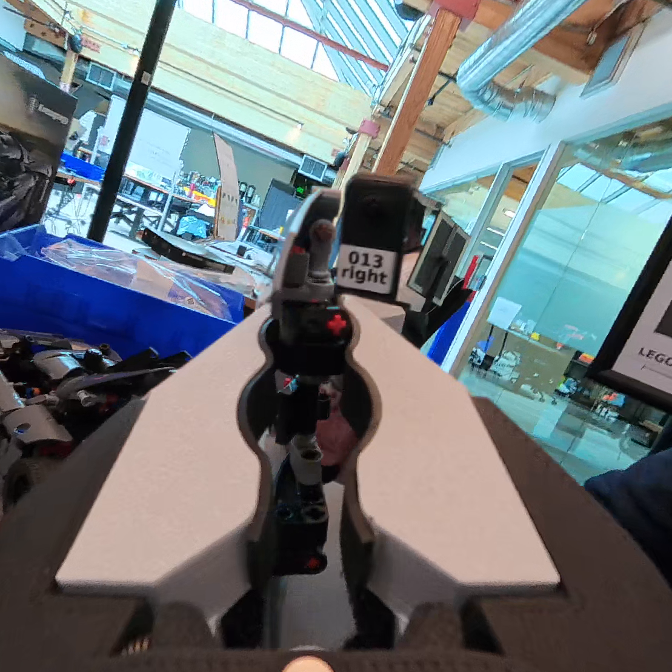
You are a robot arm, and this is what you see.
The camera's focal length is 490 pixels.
Looking at this photo, what's the depth of pixel (445, 285)?
The depth at pixel (445, 285) is 196.5 centimeters.
Looking at this photo, what's the depth of pixel (162, 552)?
The depth at pixel (162, 552) is 6.4 centimeters.
Looking at this photo, what's the depth of pixel (558, 291)?
The depth at pixel (558, 291) is 430.9 centimeters.
Looking at this photo, what's the depth of pixel (100, 379)?
The depth at pixel (100, 379) is 28.7 centimeters.
Looking at this photo, what's the depth of pixel (642, 260)?
The depth at pixel (642, 260) is 397.4 centimeters.
Looking at this photo, what's the depth of pixel (625, 492)?
The depth at pixel (625, 492) is 44.7 centimeters.
Give the depth of pixel (613, 643) relative to the camera.
Seen from the camera, pixel (613, 643) lies at a depth of 5.7 centimeters.
Distance, pixel (162, 552) to pixel (445, 285)?
distance from pixel (162, 552) to pixel (445, 285) is roughly 196.6 centimeters
